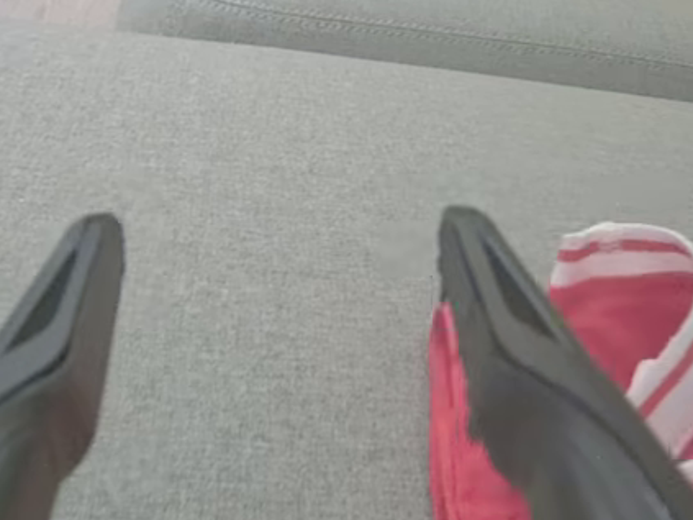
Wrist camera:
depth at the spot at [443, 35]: 596 mm.
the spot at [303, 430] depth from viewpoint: 228 mm.
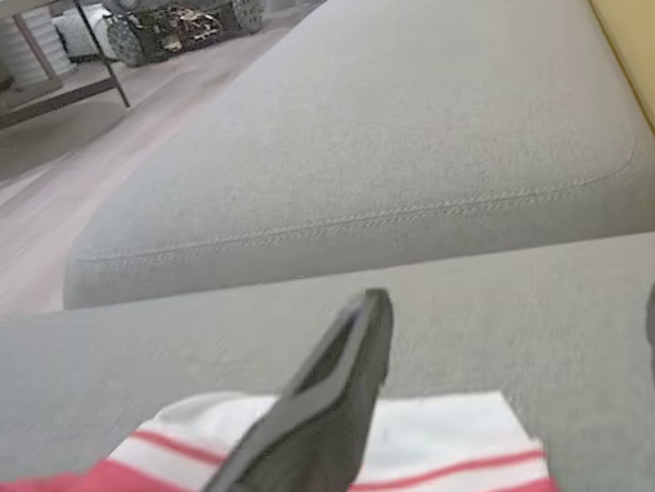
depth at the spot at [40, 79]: 3349 mm.
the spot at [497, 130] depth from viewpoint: 545 mm.
